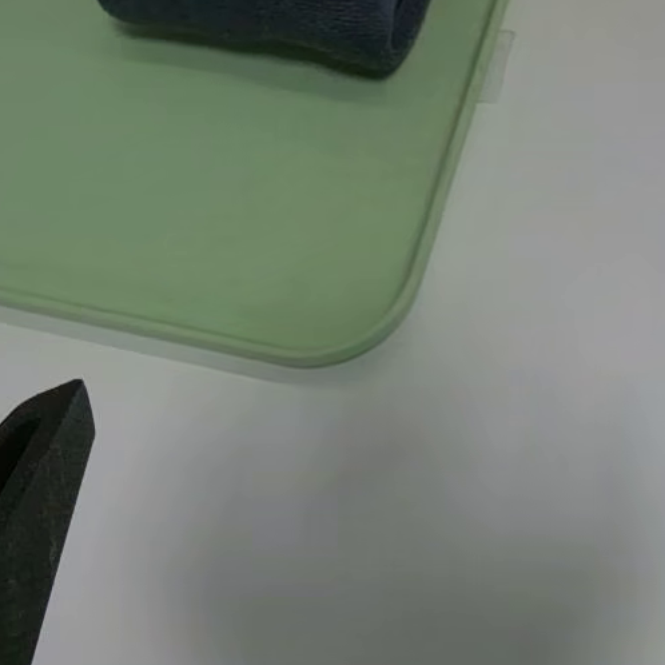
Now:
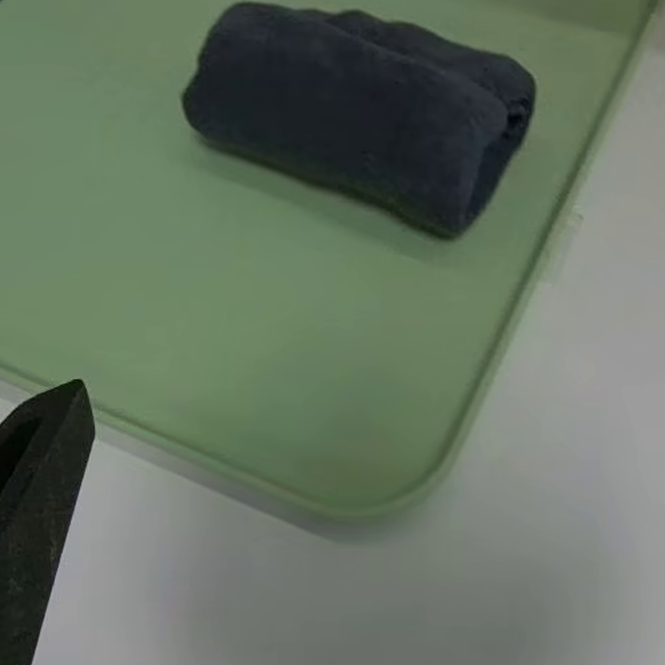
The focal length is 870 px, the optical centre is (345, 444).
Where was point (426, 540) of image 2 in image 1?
[400, 370]
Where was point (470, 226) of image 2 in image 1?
[402, 60]
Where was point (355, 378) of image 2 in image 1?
[307, 228]
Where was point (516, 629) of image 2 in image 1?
[501, 438]
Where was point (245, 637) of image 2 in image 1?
[235, 493]
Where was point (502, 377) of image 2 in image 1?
[454, 201]
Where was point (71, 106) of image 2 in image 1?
out of view
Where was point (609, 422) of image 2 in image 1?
[567, 225]
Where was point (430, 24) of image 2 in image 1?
out of view
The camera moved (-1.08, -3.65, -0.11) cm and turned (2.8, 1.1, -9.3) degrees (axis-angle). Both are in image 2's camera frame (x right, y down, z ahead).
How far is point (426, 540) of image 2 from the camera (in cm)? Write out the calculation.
Same point in image 1: (400, 370)
Lens distortion: small
Corrected for the turn = (400, 370) rotated by (-2.8, -1.1, 9.3) degrees = (391, 421)
Parallax in y = 421 - 540 = -119 px
Pixels from centre = 421 - 444 = -23 px
Depth = (focal length * move down - pixels from centre * move ahead) / parallax = (870 * (-3.65) - (-23) * (-0.11)) / (-119) = (-3175.5 - 2.53) / (-119) = -3178.03 / (-119) = 26.7 cm
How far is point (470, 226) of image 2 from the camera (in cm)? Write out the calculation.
Same point in image 1: (402, 60)
Lens distortion: small
Corrected for the turn = (402, 60) rotated by (-2.8, -1.1, 9.3) degrees = (441, 123)
Parallax in y = 123 - 226 = -103 px
Pixels from centre = 123 - 444 = -321 px
Depth = (focal length * move down - pixels from centre * move ahead) / parallax = (870 * (-3.65) - (-321) * (-0.11)) / (-103) = (-3175.5 - 35.31) / (-103) = -3210.81 / (-103) = 31.2 cm
